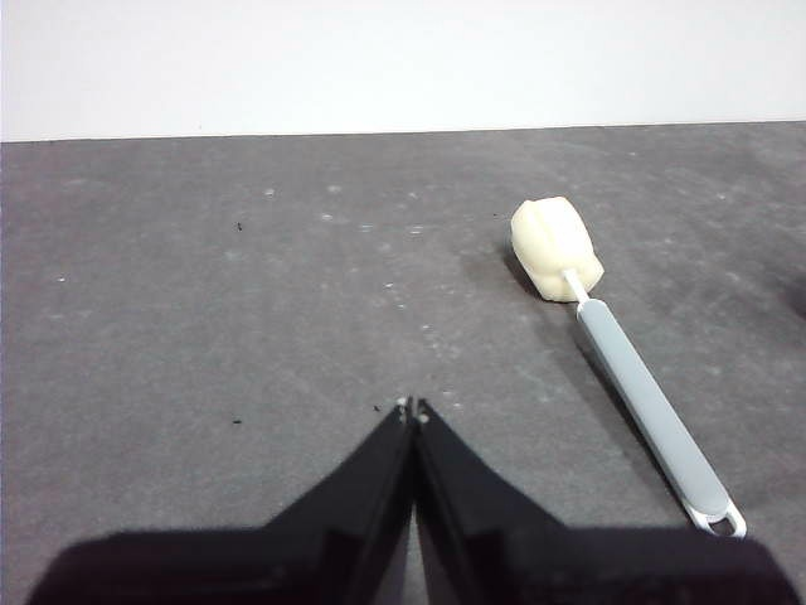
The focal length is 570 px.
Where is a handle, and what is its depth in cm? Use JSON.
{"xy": [703, 497], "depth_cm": 25.5}
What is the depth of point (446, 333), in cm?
37.4
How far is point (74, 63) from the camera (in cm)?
63.3
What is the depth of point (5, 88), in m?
0.631
